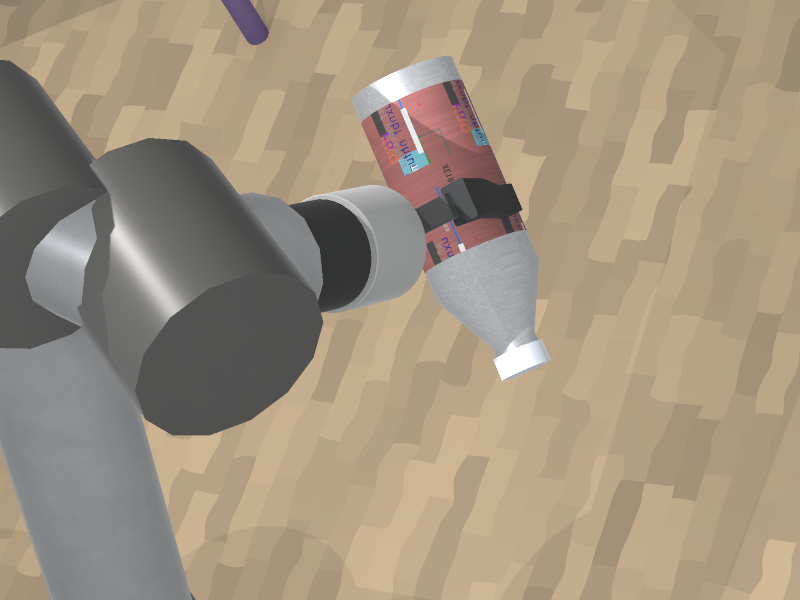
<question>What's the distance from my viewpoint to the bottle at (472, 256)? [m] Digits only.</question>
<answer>1.77</answer>
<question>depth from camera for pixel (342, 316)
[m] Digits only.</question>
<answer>3.40</answer>
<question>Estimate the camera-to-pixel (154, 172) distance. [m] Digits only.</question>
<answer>1.56</answer>
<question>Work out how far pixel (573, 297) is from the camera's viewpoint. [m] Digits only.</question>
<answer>3.31</answer>
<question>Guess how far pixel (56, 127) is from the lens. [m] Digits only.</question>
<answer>1.58</answer>
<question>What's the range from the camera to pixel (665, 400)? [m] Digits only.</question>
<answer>3.21</answer>
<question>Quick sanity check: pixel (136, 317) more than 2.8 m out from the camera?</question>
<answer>No</answer>
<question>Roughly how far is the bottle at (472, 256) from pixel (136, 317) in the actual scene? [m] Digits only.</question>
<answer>0.30</answer>
